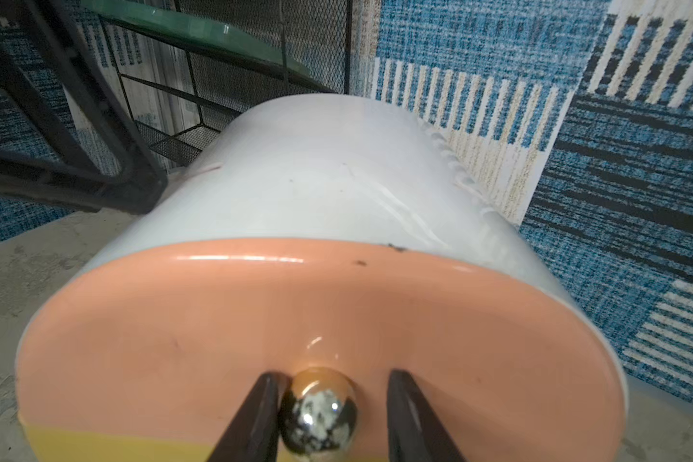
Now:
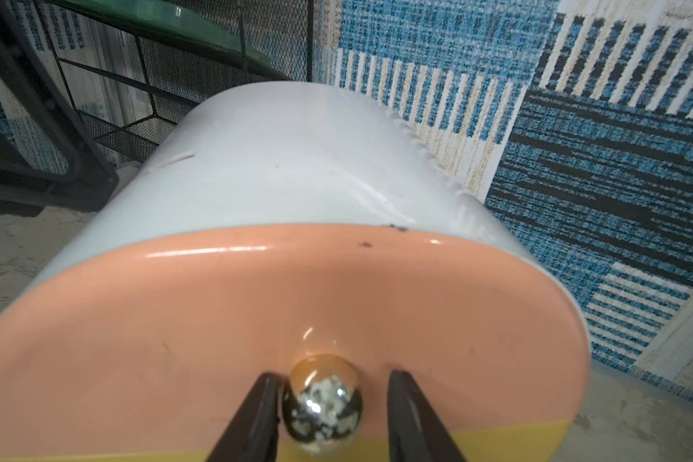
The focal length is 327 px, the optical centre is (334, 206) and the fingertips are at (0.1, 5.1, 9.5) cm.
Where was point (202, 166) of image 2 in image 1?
[227, 177]
